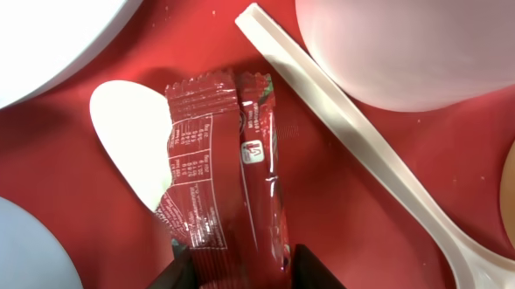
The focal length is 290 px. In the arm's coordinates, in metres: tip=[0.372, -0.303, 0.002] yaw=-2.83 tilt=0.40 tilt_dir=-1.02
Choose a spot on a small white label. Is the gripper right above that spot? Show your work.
Small white label: at (252, 147)
Spot straight below the gripper: (247, 258)
Gap right in the image ≈ 0.003 m
Gap up in the image ≈ 0.038 m
Image right, in the arm's axes = (cos(yaw), sin(yaw)) = (cos(-2.83), sin(-2.83)) = (-0.952, -0.307)
Image up, in the arm's axes = (-sin(yaw), cos(yaw)) = (0.307, -0.952)
Move = gap right × image right + gap up × image up = 0.003 × (-0.952, -0.307) + 0.038 × (0.307, -0.952) = (0.009, -0.037) m
New position = tip + move = (0.372, -0.303) + (0.009, -0.037) = (0.381, -0.340) m
Distance to move = √(0.009² + (-0.037)²) = 0.038 m
Lined up (within 0.02 m)? 0.038 ≥ 0.02, so no
